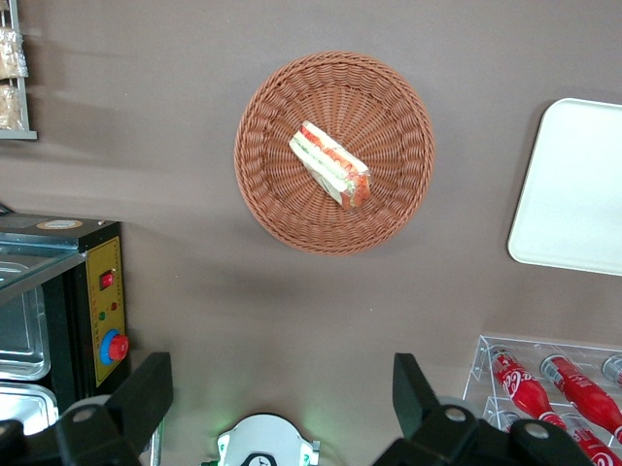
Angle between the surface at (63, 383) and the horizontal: 12°
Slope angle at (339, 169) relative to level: 45°
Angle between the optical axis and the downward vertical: 14°
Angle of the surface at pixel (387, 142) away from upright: 88°
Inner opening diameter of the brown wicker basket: 27.4 cm
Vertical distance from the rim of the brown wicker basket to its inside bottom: 4.8 cm
